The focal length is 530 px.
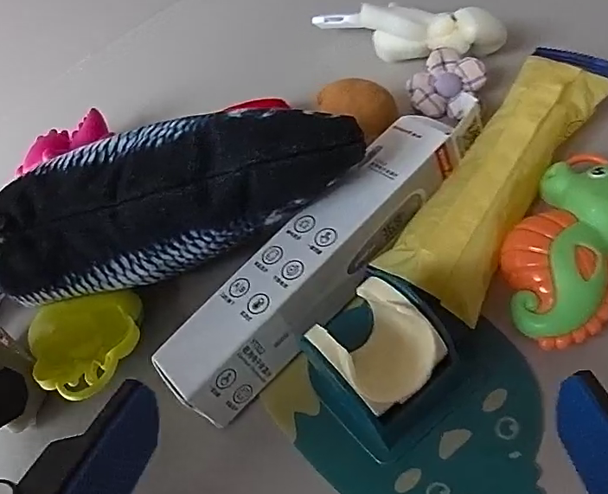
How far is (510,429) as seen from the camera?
155mm

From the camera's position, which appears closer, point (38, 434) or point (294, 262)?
point (294, 262)

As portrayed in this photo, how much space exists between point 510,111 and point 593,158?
0.040 meters

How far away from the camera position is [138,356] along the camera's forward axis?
218 mm

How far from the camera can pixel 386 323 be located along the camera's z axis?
0.465 ft

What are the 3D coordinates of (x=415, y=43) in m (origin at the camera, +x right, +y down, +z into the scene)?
(0.057, -0.107, 0.260)

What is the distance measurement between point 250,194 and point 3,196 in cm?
10.4

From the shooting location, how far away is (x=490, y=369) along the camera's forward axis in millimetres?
169

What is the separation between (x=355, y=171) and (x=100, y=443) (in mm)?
145

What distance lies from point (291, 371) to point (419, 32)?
7.07 inches

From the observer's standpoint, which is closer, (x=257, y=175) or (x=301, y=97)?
(x=257, y=175)

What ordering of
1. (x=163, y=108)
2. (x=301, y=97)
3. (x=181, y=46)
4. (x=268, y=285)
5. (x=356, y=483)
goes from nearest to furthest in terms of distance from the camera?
(x=356, y=483)
(x=268, y=285)
(x=301, y=97)
(x=163, y=108)
(x=181, y=46)

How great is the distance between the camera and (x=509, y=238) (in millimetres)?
174

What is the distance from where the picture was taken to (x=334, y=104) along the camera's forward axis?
23.6 cm

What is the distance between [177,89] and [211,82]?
0.027m

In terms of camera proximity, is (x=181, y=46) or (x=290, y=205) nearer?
(x=290, y=205)

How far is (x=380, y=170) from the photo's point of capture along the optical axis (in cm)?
20.1

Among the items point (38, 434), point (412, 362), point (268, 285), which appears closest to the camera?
point (412, 362)

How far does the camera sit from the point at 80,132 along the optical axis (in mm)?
285

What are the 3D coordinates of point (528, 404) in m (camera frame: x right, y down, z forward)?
(0.072, 0.052, 0.158)

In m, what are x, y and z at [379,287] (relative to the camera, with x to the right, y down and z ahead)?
(0.021, 0.012, 0.150)

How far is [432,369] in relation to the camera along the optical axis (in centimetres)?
14.6

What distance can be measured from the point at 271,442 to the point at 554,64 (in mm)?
202
